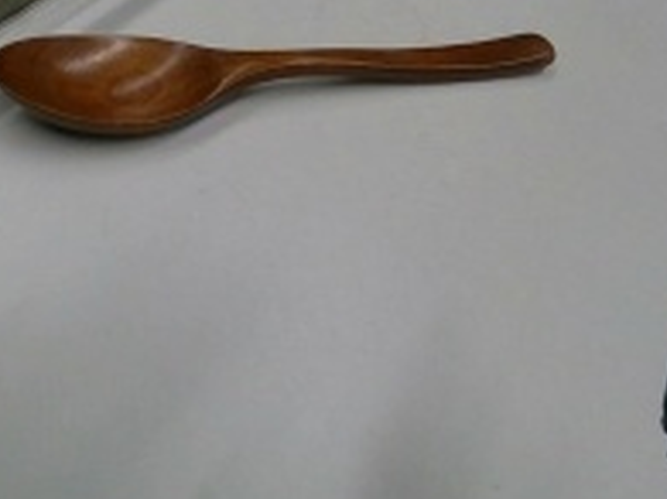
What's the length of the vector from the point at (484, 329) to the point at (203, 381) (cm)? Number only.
7.1
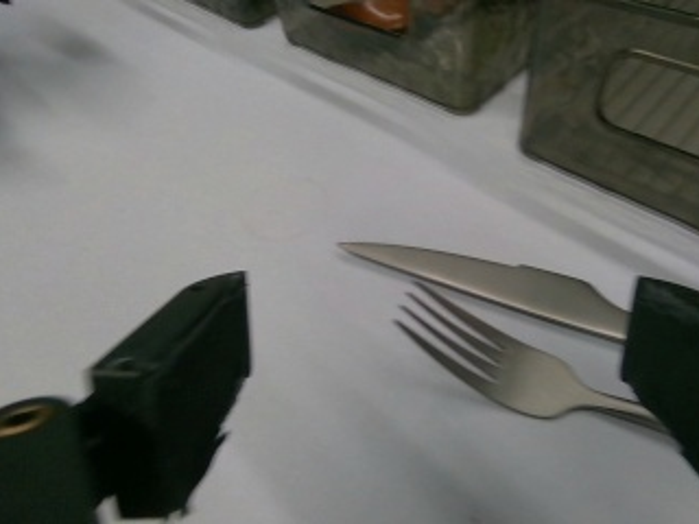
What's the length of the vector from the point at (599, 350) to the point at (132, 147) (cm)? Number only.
25.1
